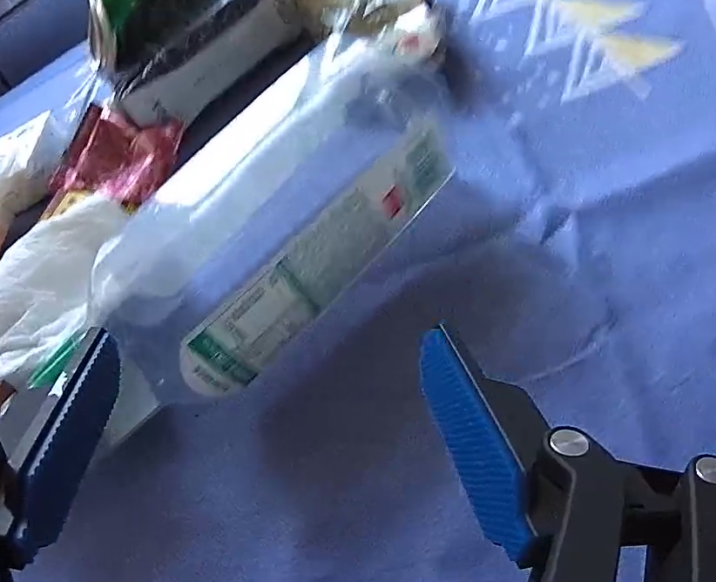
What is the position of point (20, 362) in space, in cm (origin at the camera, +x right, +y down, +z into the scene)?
(-12.6, 3.2, 17.5)

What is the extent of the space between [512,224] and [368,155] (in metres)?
0.065

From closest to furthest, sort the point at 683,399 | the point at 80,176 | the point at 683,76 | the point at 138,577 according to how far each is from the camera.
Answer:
the point at 683,399 → the point at 138,577 → the point at 683,76 → the point at 80,176

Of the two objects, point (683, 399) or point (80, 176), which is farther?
point (80, 176)

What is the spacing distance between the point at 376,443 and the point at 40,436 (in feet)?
0.375

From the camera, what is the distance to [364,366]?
0.187m

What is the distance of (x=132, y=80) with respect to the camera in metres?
0.249

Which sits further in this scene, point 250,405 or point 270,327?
point 250,405

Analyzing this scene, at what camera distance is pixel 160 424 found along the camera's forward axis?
7.78 inches

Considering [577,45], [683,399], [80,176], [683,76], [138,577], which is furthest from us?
[80,176]

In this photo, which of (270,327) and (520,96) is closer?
(270,327)

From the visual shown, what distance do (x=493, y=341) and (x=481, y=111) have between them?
0.108 meters

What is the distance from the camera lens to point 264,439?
0.601ft

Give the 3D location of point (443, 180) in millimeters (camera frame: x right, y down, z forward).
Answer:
(31, -39, 189)

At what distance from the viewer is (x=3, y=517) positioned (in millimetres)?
60

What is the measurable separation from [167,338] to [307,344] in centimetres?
5.8

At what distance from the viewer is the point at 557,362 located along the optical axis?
6.48 inches

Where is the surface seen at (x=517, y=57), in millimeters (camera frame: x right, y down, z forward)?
(81, -109, 236)

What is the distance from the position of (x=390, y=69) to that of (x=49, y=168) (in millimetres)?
244

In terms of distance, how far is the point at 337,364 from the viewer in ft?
0.624

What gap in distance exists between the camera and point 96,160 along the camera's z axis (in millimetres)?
264

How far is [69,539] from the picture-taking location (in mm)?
178

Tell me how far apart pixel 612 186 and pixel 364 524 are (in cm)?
14.7
